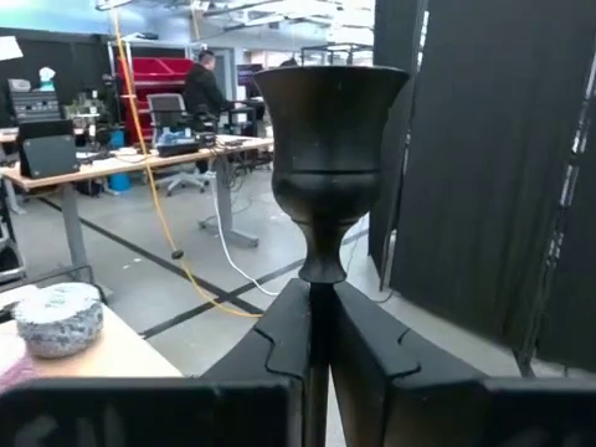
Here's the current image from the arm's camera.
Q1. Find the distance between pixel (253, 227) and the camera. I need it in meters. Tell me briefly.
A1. Pixel (253, 227) is at a depth of 3.547 meters.

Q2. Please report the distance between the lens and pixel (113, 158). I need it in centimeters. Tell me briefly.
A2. The distance from the camera to pixel (113, 158) is 248.7 centimeters.

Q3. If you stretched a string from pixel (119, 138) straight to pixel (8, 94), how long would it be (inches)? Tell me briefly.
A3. The Euclidean distance from pixel (119, 138) to pixel (8, 94) measures 100.1 inches.

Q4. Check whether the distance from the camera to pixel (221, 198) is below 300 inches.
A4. yes

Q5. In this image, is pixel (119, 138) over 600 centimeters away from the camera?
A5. no

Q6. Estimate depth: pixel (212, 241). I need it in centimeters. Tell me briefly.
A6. The range from the camera to pixel (212, 241) is 328.8 centimeters.

